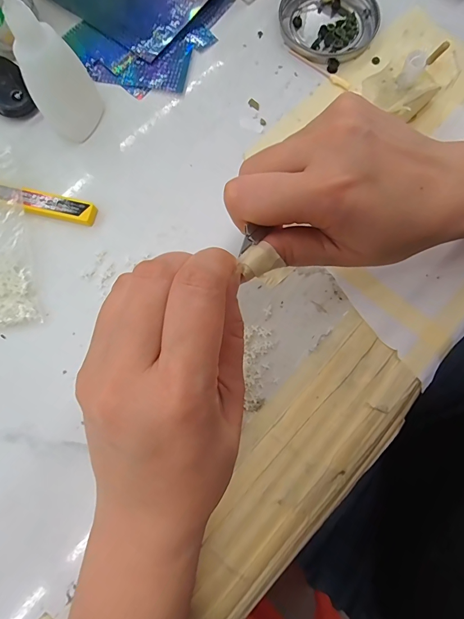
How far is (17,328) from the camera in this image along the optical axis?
230 mm

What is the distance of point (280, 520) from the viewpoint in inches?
7.95

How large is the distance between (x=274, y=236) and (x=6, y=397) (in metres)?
0.203

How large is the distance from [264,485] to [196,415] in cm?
12.3

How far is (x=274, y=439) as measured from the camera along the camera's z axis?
0.211m

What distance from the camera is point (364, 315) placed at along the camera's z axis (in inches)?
9.03

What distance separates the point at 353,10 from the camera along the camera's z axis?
282mm

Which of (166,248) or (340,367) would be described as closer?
(340,367)

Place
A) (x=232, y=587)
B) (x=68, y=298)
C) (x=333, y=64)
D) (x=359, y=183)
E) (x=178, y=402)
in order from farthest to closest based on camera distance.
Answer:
(x=333, y=64) → (x=68, y=298) → (x=232, y=587) → (x=359, y=183) → (x=178, y=402)

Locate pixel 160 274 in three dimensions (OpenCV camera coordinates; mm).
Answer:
(-25, -13, 121)

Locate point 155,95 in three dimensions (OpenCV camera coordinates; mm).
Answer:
(-60, -169, 267)

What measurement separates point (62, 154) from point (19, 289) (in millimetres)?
109

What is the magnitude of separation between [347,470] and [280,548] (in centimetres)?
6.1

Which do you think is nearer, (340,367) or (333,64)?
(340,367)

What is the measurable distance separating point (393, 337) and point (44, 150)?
0.289m

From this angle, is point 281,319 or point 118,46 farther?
point 118,46

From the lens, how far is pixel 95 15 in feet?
0.913

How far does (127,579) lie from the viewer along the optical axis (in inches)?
5.44

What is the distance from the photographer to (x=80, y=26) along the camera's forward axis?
10.82 inches

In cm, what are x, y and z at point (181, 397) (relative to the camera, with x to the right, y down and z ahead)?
(-1.6, 2.7, 10.6)

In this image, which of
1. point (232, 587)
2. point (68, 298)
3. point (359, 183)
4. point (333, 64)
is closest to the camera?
point (359, 183)

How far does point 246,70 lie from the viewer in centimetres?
27.2

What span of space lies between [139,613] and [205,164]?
26.2cm
